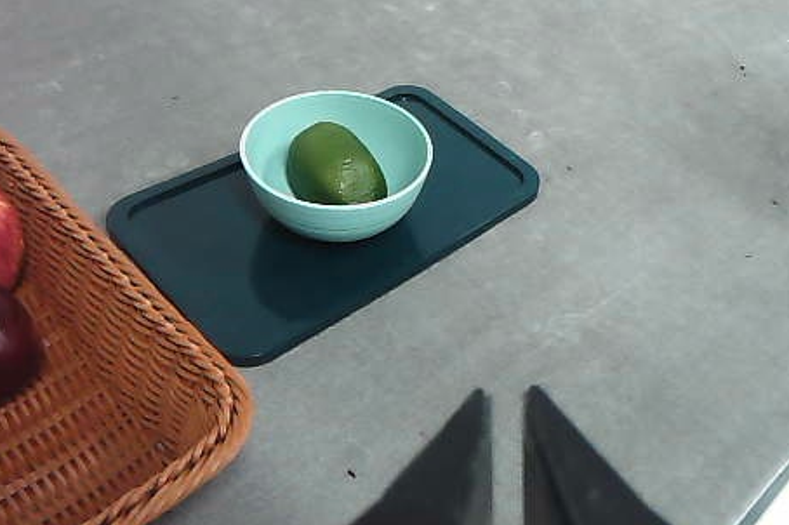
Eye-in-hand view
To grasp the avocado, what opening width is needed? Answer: 58mm
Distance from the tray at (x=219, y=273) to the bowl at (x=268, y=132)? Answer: 101mm
